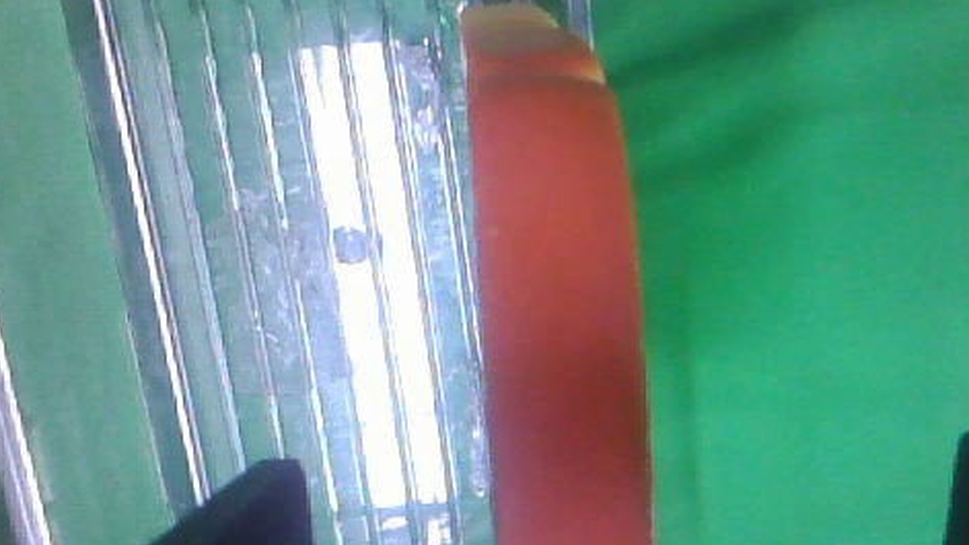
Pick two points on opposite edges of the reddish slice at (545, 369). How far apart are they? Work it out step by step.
Actual span: about 1.9 cm
Edges: (487, 373), (643, 363)
Apparent span = sqrt((643 - 487)^2 + (373 - 363)^2) = 156 px
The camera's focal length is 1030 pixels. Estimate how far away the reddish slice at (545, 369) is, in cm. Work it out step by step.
Depth = focal length * actual span / apparent span = 1030 * 1.9 / 156 = 12.5 cm
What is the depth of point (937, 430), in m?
0.270
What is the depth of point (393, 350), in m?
0.267
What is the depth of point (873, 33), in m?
0.247
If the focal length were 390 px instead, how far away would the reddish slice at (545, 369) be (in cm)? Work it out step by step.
Depth = focal length * actual span / apparent span = 390 * 1.9 / 156 = 4.8 cm
